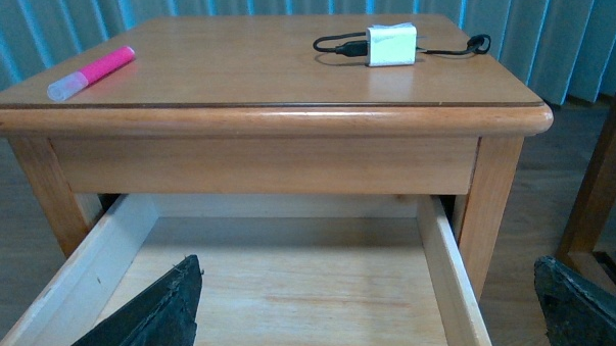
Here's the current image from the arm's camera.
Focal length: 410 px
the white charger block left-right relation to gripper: right
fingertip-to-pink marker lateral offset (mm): 233 left
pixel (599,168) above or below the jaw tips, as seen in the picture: above
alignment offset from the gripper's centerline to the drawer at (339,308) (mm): 3 right / 244 down
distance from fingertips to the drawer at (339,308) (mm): 318
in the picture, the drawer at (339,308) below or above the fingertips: below
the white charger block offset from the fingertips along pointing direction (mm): 333
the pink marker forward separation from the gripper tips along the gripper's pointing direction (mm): 255
